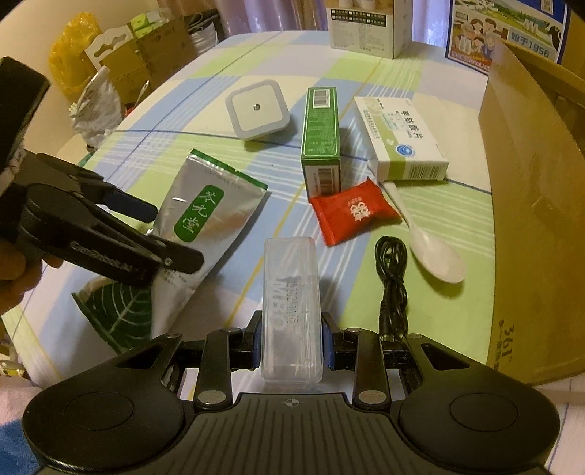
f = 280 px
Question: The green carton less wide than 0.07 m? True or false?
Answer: True.

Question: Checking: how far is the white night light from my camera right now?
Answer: 0.277 m.

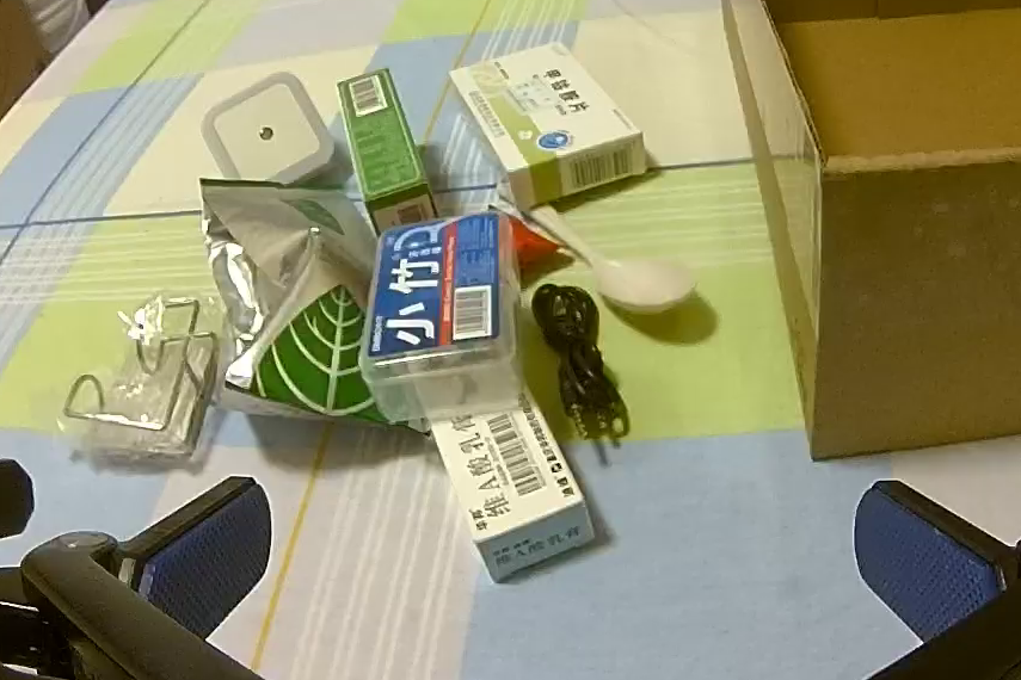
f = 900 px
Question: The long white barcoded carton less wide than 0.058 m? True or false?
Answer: True.

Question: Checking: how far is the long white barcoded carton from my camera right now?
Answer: 0.296 m.

